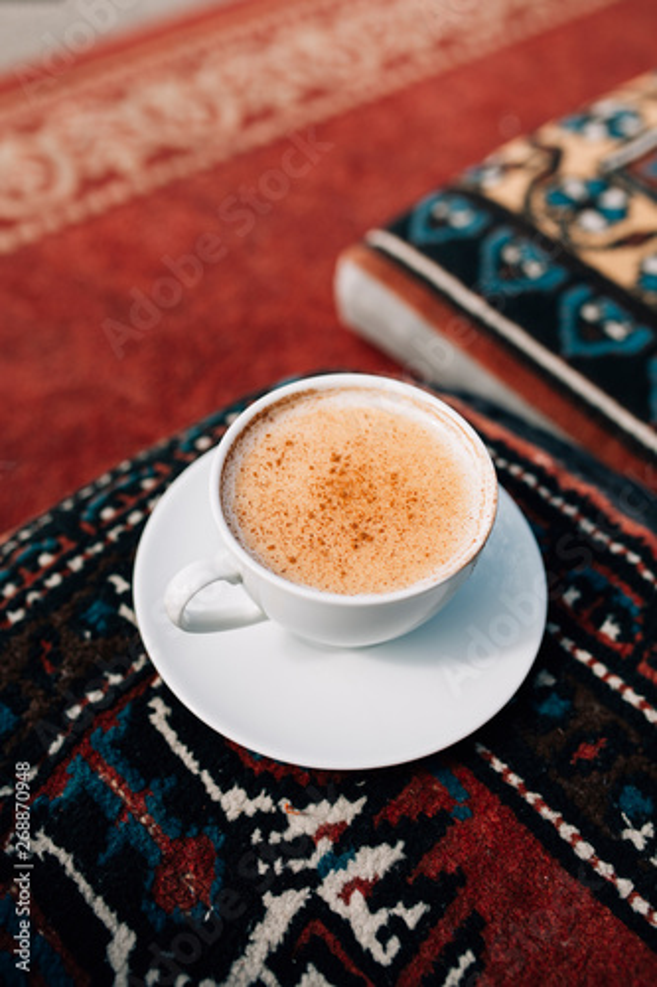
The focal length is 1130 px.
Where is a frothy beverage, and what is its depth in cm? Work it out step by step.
Pixel: (356, 490)
Endpoints: (221, 480), (490, 500)
Span in pixels = √((490 - 221)² + (500 - 480)²) = 270 px
Actual span ≈ 9.5 cm
Distance from the camera = focal length · actual span / span in pixels = 1130 · 9.5 / 270 = 39.8 cm
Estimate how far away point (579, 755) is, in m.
0.399
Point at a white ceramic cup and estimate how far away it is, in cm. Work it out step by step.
Pixel: (306, 599)
Endpoints: (180, 626), (492, 464)
Span in pixels = √((492 - 180)² + (626 - 464)²) = 352 px
Actual span ≈ 11.4 cm
Distance from the camera = focal length · actual span / span in pixels = 1130 · 11.4 / 352 = 36.6 cm
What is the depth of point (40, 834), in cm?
38.0
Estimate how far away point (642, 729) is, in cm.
40.6
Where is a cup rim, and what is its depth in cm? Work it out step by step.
Pixel: (328, 385)
Endpoints: (212, 468), (496, 508)
Span in pixels = √((496 - 212)² + (508 - 468)²) = 287 px
Actual span ≈ 10.7 cm
Distance from the camera = focal length · actual span / span in pixels = 1130 · 10.7 / 287 = 42.1 cm
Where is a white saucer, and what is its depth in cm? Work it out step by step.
Pixel: (344, 682)
Endpoints: (143, 638), (529, 666)
Span in pixels = √((529 - 143)² + (666 - 638)²) = 387 px
Actual span ≈ 13.3 cm
Distance from the camera = focal length · actual span / span in pixels = 1130 · 13.3 / 387 = 38.8 cm
